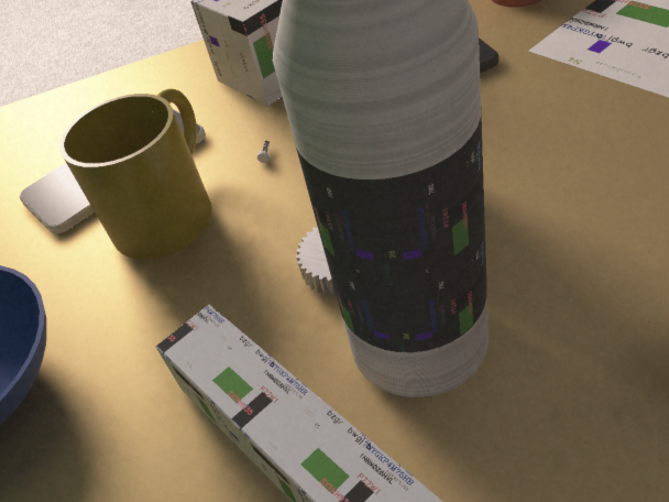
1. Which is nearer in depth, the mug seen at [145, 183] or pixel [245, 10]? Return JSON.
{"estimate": "mug seen at [145, 183]"}
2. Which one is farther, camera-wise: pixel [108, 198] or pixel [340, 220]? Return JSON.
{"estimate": "pixel [108, 198]"}
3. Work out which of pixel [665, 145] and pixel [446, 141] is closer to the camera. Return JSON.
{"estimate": "pixel [446, 141]"}
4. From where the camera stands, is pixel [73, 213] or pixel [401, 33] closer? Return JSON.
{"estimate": "pixel [401, 33]"}
